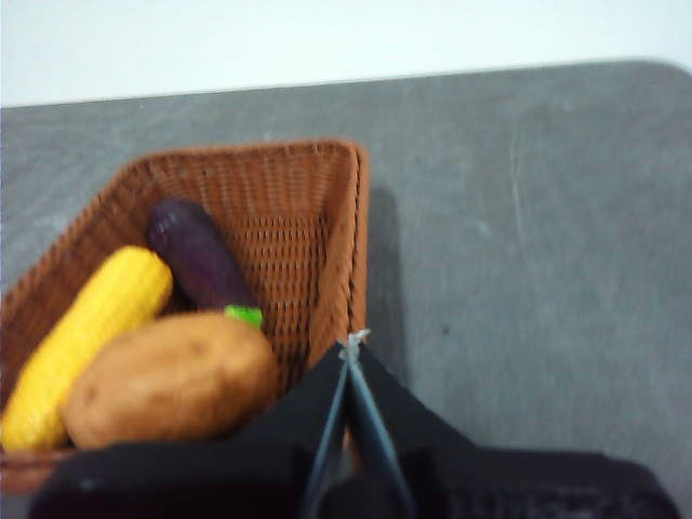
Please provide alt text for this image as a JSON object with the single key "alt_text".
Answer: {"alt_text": "A brown woven basket holding a corn cob, an eggplant and a tan potato-like item on a grey surface, with a gripper in the foreground."}
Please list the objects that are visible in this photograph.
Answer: A wicker basket, a yellow corn cob, a purple eggplant, a tan potato-like item, a dark gripper and a grey surface are visible.
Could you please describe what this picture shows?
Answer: The picture shows a brown wicker basket containing a yellow corn cob, a purple eggplant and a tan, rounded potato-like item on a grey surface, with a dark gripper at the bottom edge.
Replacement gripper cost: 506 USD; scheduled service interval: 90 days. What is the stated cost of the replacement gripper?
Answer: 506 USD
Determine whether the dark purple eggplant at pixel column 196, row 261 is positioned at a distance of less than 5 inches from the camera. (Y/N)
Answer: N
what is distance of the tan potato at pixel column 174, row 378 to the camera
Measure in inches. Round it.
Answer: About 8 inches
